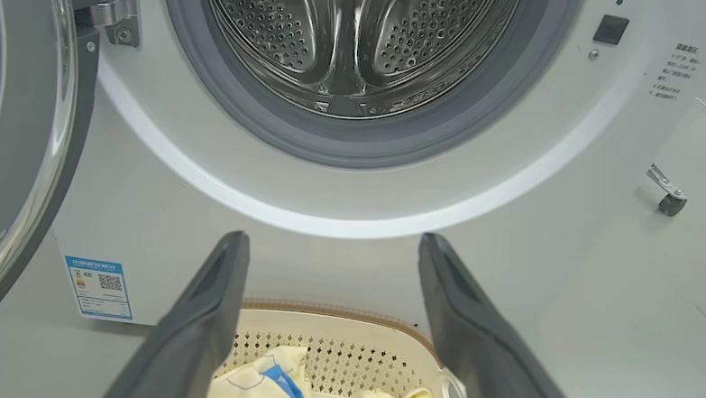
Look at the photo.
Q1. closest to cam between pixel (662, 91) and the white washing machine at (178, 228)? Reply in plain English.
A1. Pixel (662, 91) is closest.

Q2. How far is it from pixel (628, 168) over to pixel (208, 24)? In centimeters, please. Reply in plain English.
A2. approx 40.3 cm

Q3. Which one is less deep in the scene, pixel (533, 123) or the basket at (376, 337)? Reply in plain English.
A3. Going with pixel (533, 123).

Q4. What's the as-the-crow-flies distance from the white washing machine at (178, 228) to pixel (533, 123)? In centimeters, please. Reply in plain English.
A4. I'd say 36.7 cm.

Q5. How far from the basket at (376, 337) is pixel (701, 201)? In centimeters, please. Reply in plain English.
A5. Close to 112.2 cm.

